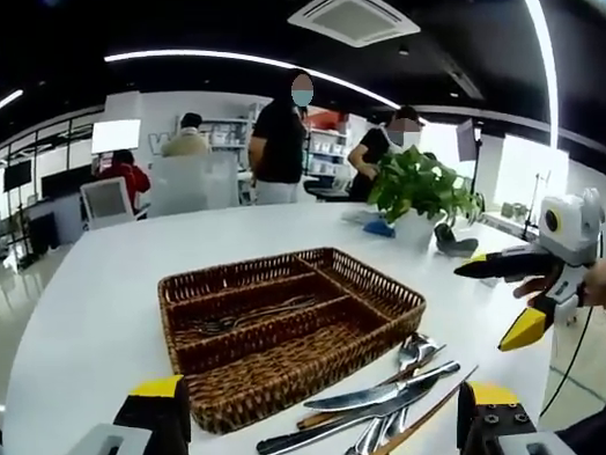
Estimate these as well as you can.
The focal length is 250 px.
The basket at (290, 329) has a depth from the camera of 28.8 centimetres.
The point at (246, 214) sits 95.1 centimetres from the camera.
The point at (197, 383) sits 20.7 centimetres from the camera.
From the look of it, the point at (234, 108) is 419.0 centimetres from the camera.
In camera coordinates, the point at (530, 197) has a depth of 303.6 centimetres.
The depth of the point at (199, 329) is 29.0 centimetres.
From where the picture was taken, the point at (286, 441) is about 15.7 centimetres away.
Looking through the camera, the point at (244, 316) is about 33.1 centimetres away.
